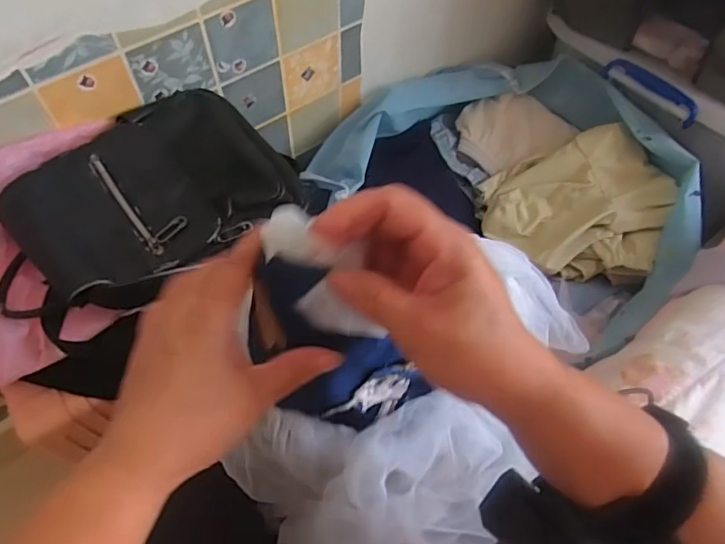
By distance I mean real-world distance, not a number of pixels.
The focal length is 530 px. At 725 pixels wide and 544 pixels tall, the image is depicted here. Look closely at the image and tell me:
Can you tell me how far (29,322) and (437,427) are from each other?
460 millimetres

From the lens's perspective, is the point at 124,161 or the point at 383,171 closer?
the point at 124,161

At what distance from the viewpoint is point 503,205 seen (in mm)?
929

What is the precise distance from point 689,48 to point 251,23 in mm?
701

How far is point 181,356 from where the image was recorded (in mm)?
263

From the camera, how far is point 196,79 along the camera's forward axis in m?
0.709

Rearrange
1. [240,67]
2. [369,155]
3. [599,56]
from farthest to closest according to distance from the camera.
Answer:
1. [599,56]
2. [369,155]
3. [240,67]

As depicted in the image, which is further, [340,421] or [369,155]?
[369,155]

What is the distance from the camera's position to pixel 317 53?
0.809 meters

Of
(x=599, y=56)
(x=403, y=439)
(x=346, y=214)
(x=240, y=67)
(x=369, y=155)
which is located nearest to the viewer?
(x=346, y=214)

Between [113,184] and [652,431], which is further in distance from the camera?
[113,184]

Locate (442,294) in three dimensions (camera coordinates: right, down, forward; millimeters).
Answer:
(35, 10, 235)

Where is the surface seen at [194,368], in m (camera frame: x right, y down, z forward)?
(-0.083, 0.047, 0.264)

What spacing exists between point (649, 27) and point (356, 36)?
521 mm

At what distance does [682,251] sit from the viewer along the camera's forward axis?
849mm

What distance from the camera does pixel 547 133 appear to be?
1.033m

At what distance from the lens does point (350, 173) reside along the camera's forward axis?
0.865 m

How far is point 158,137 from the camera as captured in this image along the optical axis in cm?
64.1

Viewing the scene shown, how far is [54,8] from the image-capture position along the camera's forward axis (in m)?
0.548

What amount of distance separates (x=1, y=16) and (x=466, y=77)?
764 mm

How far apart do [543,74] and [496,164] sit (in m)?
0.198

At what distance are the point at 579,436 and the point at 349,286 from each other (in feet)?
0.403

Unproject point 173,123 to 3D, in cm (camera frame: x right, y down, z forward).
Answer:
(-23.0, -18.1, 65.0)
